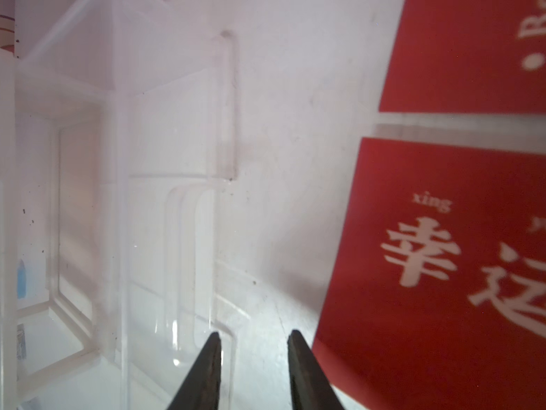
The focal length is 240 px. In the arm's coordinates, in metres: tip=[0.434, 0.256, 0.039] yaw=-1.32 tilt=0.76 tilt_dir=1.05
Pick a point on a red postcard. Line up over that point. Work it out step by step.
Red postcard: at (460, 329)
Going straight down, the gripper lands at: (286, 322)
Error right in the image ≈ 0.065 m
Error up in the image ≈ 0.013 m, after correcting for the viewing angle (in raw pixels, the point is below the landing spot)
Image right, in the arm's axes = (cos(yaw), sin(yaw)) = (cos(-1.32), sin(-1.32)) = (0.248, -0.969)
Image up, in the arm's axes = (-sin(yaw), cos(yaw)) = (0.969, 0.248)
Move = error right × image right + error up × image up = 0.065 × (0.248, -0.969) + 0.013 × (0.969, 0.248) = (0.029, -0.060) m
Goal = tip + move = (0.434, 0.256) + (0.029, -0.060) = (0.463, 0.196) m
Distance to move = √(0.029² + (-0.060)²) = 0.067 m
Lined up before the move (within 0.02 m)? 0.067 ≥ 0.02, so no
